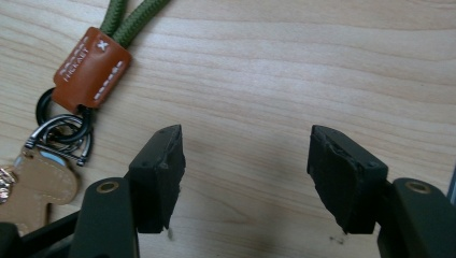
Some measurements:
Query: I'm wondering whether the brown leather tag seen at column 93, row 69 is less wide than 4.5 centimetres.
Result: yes
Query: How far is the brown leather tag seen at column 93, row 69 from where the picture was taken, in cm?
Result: 10.8 centimetres
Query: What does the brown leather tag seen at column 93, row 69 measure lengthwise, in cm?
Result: 3.8 centimetres
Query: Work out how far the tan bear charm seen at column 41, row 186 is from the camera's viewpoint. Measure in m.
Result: 0.114 metres
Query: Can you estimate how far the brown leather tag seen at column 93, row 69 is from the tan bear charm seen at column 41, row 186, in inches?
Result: 2.5 inches
